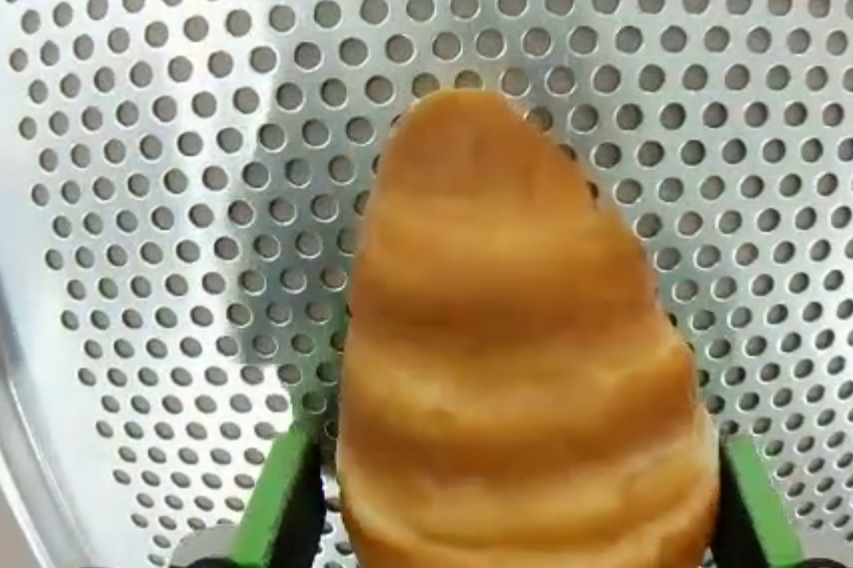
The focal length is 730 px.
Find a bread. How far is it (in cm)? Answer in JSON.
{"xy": [527, 441], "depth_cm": 10.1}
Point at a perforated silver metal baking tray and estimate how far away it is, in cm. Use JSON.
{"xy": [821, 5], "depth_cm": 12.4}
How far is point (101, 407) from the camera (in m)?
0.14
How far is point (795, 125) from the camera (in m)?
0.13
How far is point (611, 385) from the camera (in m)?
0.10
